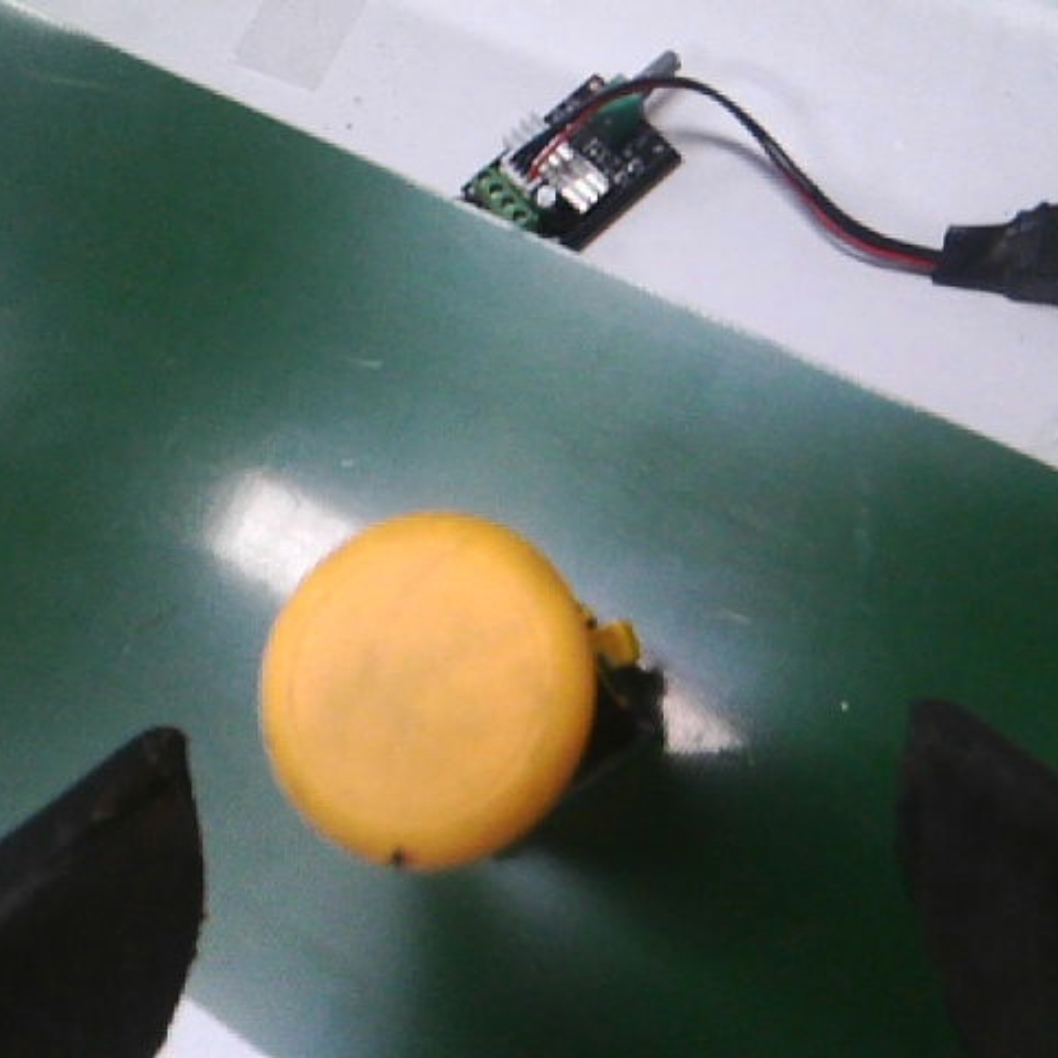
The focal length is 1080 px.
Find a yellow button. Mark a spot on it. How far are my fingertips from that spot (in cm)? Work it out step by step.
Where the fingertips would meet: at (565, 801), depth ≈ 11.7 cm
Yellow button: at (428, 660), depth ≈ 12.0 cm
Ahead = object depth - fingertip depth = 12.0 - 11.7 = 0.3 cm
Right of the fingertips ≈ -1.5 cm
Down from the fingertips ≈ -1.5 cm
Total distance = √(ahead² + right² + down²) = √(0.3² + (-1.5)² + (-1.5)²) = 2.1 cm
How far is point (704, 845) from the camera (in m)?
0.177
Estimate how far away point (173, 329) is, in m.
0.218
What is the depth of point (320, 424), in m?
0.208
